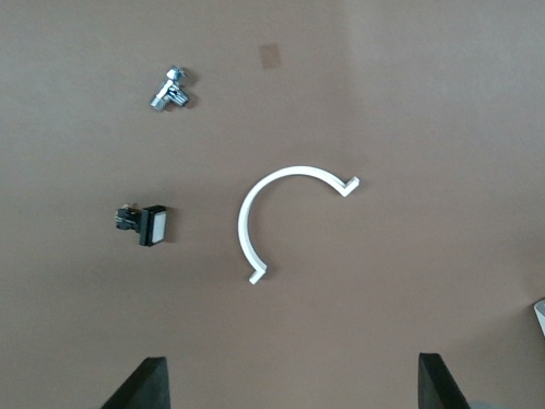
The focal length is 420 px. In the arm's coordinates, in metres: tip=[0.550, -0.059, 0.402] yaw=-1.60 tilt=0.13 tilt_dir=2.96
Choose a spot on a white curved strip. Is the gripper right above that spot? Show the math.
White curved strip: pixel (344, 188)
Going straight down, the gripper lands at: (320, 184)
Gap right in the picture ≈ 0.032 m
Gap up in the picture ≈ -0.002 m
Picture right, in the arm's axes = (cos(yaw), sin(yaw)) = (cos(-1.60), sin(-1.60)) = (-0.029, -1.000)
Picture up, in the arm's axes = (-sin(yaw), cos(yaw)) = (1.000, -0.029)
Move = gap right * picture right + gap up * picture up = 0.032 * (-0.029, -1.000) + (-0.002) * (1.000, -0.029) = (-0.003, -0.032) m
Target = tip + move = (0.550, -0.059) + (-0.003, -0.032) = (0.547, -0.091) m
Distance to move = sqrt((-0.003)^2 + (-0.032)^2) = 0.032 m
Lined up (within 0.02 m)? 0.032 >= 0.02, so no
